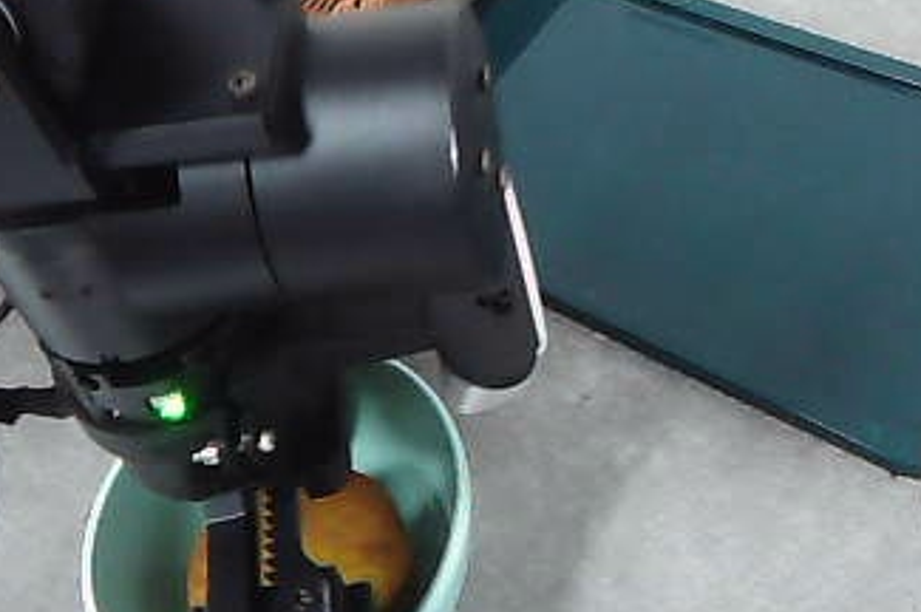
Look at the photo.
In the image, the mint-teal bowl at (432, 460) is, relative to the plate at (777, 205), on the left.
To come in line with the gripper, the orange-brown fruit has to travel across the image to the right.
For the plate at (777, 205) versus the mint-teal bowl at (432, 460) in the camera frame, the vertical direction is up.
